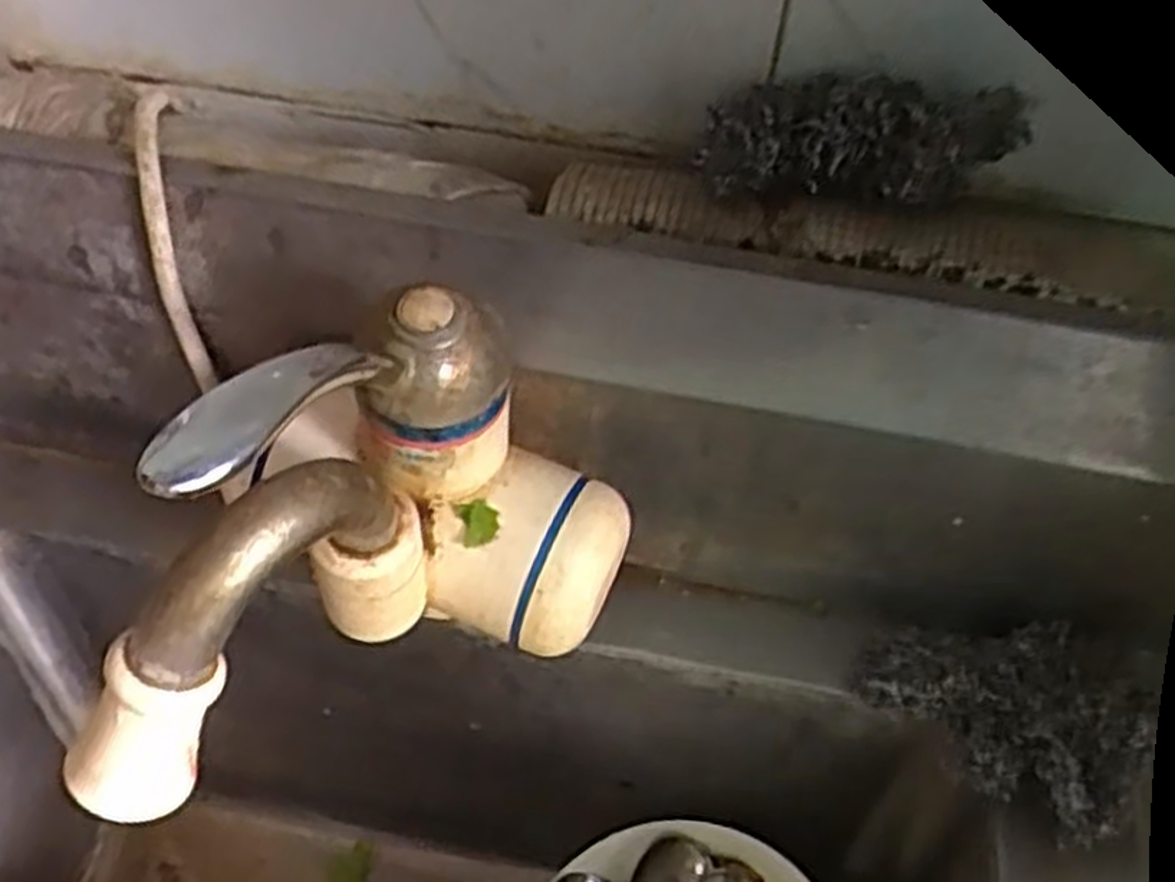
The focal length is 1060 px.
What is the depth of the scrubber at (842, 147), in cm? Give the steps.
Edges: (704, 124), (1030, 143)
Physical size ≈ 12.2 cm
Size in pixels = √((1030 - 704)² + (143 - 124)²) = 327 px
Distance = focal length · physical size / size in pixels = 1060 · 12.2 / 327 = 39.5 cm
